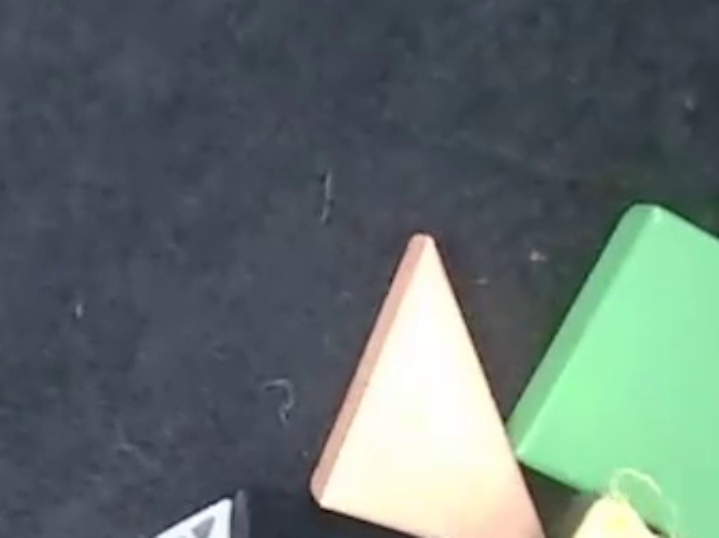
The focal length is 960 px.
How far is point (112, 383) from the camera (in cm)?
12.6
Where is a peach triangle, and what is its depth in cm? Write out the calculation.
Location: (425, 421)
Edges: (315, 466), (493, 399)
Size in pixels = sqrt((493 - 315)^2 + (466 - 399)^2) = 190 px
Real size: about 2.5 cm
Depth = focal length * real size / size in pixels = 960 * 2.5 / 190 = 12.6 cm
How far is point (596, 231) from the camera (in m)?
0.13
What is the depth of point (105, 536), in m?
0.13
